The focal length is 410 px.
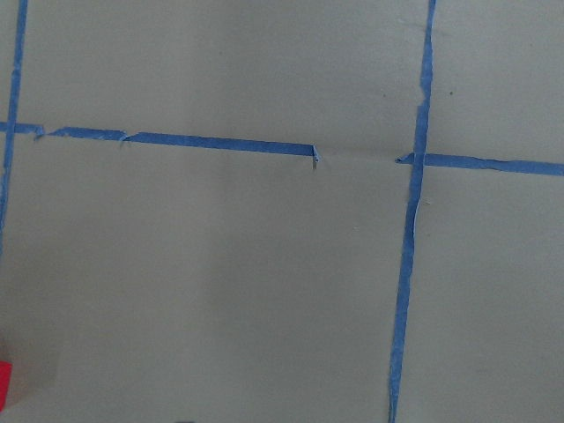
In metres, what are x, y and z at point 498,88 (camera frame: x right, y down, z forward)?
(0.180, -0.102, 0.339)

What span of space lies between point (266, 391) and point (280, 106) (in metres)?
0.26

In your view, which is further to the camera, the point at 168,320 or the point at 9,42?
the point at 9,42

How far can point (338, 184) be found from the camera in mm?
358

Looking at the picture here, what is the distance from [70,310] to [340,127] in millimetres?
310

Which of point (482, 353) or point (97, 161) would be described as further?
point (97, 161)

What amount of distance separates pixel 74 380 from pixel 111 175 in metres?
0.20

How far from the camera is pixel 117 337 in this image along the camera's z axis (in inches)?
15.21

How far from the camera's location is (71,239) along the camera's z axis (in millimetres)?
396

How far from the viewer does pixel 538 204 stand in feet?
1.09

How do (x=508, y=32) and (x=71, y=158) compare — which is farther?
(x=71, y=158)

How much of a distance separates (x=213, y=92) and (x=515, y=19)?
0.873 ft

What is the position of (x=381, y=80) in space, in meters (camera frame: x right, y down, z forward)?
(0.085, -0.113, 0.354)

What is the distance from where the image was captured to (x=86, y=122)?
1.299 feet

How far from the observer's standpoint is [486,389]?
33.5 cm

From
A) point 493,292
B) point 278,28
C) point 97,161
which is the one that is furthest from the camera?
point 97,161

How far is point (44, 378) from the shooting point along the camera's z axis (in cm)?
39.7

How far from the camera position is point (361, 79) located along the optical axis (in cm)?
35.7

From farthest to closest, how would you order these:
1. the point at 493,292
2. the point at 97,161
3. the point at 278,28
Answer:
the point at 97,161
the point at 278,28
the point at 493,292

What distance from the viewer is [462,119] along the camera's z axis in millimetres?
343

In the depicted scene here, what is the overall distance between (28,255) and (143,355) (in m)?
0.15

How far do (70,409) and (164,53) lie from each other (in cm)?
35.3

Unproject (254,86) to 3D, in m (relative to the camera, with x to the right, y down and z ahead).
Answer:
(-0.026, -0.112, 0.371)
